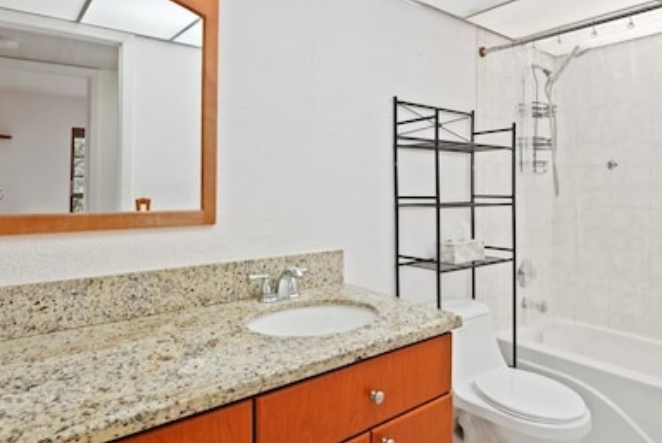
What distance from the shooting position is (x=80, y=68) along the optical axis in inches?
51.2

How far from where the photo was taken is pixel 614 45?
8.04 feet

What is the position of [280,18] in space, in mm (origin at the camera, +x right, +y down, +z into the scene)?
(-189, -764, 1620)

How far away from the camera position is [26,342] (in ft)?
3.75

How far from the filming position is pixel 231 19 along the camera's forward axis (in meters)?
1.51

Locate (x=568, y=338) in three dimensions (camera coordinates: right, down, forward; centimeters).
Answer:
(143, 70, 273)

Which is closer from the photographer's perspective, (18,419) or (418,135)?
(18,419)

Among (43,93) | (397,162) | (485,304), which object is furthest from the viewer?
(485,304)

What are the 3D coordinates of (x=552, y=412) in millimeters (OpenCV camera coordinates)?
(838, 716, 1727)

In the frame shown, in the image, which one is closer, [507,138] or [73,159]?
[73,159]

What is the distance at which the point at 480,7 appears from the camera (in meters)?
2.15

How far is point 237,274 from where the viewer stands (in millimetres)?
1546

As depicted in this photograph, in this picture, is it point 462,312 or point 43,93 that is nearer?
point 43,93

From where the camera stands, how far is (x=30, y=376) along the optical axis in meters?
0.94

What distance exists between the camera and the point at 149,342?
1.13 meters

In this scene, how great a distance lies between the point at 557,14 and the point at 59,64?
2303 mm

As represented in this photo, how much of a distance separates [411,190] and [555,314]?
1.42 meters

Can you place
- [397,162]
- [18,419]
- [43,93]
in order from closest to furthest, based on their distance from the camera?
[18,419] → [43,93] → [397,162]

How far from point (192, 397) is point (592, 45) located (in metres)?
2.69

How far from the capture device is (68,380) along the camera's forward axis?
0.92m

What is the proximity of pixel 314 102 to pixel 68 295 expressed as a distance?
1.06m

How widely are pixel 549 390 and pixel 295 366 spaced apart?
139cm

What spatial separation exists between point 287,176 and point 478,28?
1512 millimetres
